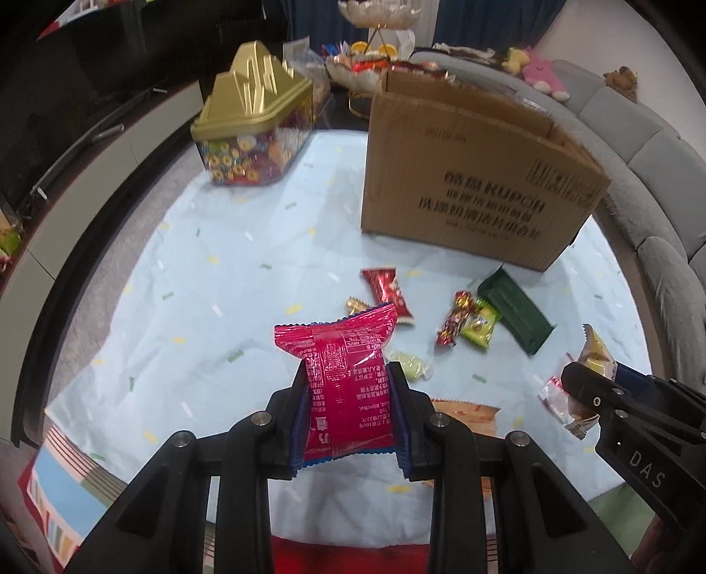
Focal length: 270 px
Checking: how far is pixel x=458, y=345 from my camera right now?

~22.0 cm

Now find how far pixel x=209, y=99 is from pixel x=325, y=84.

~43.5 cm

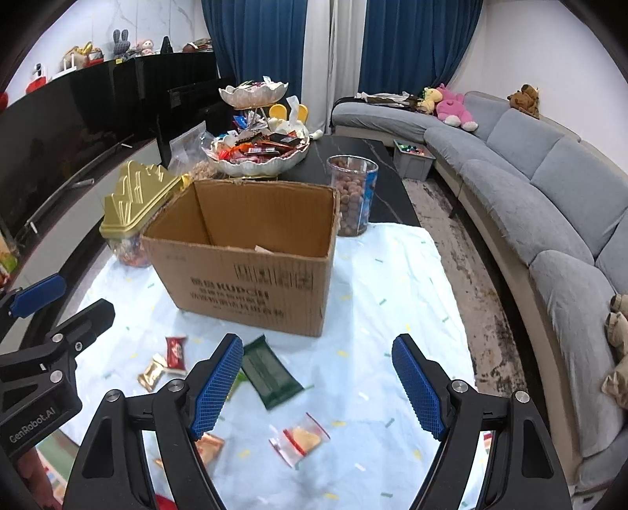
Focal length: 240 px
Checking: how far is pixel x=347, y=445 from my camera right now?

~22.4 cm

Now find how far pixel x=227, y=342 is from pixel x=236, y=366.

~1.3 cm

